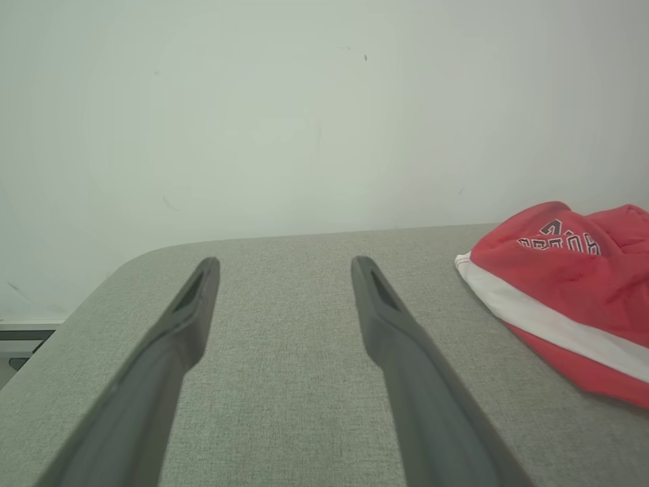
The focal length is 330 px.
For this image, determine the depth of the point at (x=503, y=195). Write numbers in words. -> six hundred eighty millimetres
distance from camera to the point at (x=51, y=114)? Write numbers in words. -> five hundred sixty-six millimetres
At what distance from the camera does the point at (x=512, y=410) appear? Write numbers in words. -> two hundred thirty-seven millimetres
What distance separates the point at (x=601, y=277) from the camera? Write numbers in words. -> two hundred seventy-seven millimetres
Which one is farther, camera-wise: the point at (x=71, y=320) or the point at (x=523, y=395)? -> the point at (x=71, y=320)
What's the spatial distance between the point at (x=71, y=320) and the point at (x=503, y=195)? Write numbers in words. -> seven hundred fifty-two millimetres
